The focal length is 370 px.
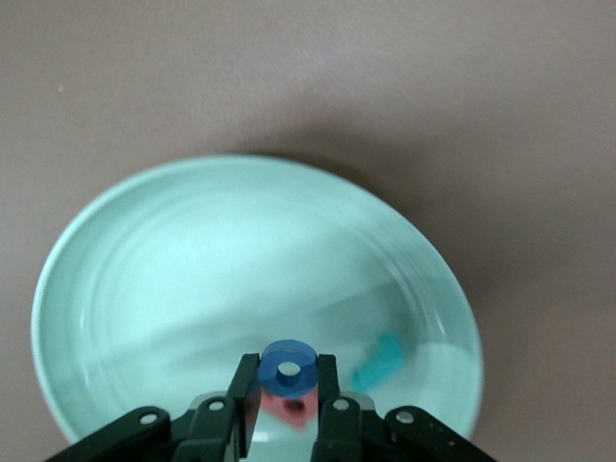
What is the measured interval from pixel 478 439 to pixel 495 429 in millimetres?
10

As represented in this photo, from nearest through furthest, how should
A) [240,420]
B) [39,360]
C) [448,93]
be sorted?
[240,420] → [448,93] → [39,360]

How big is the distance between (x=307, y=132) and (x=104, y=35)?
0.091 meters

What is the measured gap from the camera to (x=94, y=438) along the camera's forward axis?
0.100 m

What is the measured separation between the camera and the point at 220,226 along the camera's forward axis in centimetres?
16.6

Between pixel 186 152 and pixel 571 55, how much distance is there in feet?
0.519

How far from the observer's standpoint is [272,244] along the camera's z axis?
0.168 m

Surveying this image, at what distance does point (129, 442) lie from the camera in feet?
0.323

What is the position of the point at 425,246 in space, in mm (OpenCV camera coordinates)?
(45, 5, 145)

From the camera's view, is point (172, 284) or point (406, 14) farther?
point (172, 284)

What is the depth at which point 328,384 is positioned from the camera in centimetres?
13.3

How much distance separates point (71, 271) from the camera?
165 mm

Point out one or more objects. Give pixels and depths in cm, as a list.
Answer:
- green plate (125, 289): 17.7 cm

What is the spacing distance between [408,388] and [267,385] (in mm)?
73

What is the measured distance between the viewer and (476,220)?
16.3cm

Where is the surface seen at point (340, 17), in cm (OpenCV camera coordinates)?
(1.1, -8.4, 14.2)

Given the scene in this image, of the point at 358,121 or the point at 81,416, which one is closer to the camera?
the point at 358,121

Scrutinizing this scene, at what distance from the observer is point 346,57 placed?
0.480 ft
